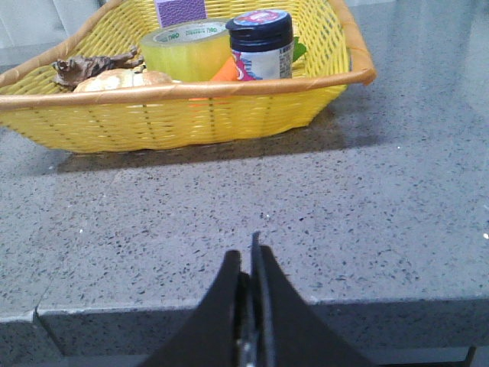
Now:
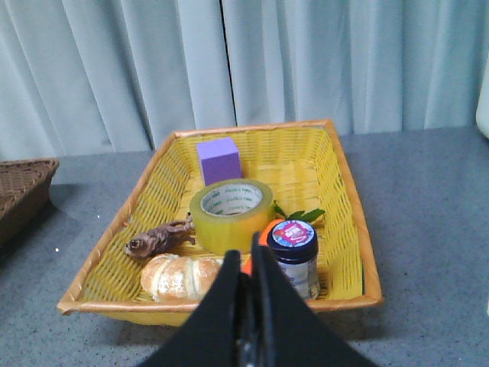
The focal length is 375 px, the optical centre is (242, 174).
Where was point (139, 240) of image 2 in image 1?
[70, 60]
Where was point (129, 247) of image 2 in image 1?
[58, 70]
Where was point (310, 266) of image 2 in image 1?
[282, 58]
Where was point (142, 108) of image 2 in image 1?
out of view
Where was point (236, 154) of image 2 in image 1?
[201, 1]
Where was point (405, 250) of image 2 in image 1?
[401, 78]
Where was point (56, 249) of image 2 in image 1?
out of view
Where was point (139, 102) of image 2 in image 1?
out of view
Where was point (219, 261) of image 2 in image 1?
[171, 78]
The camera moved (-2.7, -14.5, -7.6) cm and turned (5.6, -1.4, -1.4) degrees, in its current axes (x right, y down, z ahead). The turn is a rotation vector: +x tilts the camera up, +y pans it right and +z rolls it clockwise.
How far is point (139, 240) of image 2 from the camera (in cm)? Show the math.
In image 1: (70, 60)
Lens distortion: small
Corrected for the turn = (70, 60) rotated by (-5.6, 1.4, 1.4) degrees = (87, 96)
Disparity in y = 96 - 240 = -144 px
Pixels from centre = 96 - 174 = -78 px
Depth = (focal length * move down - pixels from centre * move ahead) / disparity = (375 * (-14.5) - (-78) * (-7.6)) / (-144) = (-5437.5 - 592.8) / (-144) = -6030.3 / (-144) = 41.9 cm
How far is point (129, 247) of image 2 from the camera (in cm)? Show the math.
In image 1: (58, 70)
Lens distortion: small
Corrected for the turn = (58, 70) rotated by (-5.6, 1.4, 1.4) degrees = (75, 105)
Disparity in y = 105 - 247 = -142 px
Pixels from centre = 105 - 174 = -69 px
Depth = (focal length * move down - pixels from centre * move ahead) / disparity = (375 * (-14.5) - (-69) * (-7.6)) / (-142) = (-5437.5 - 524.4) / (-142) = -5961.9 / (-142) = 42.0 cm
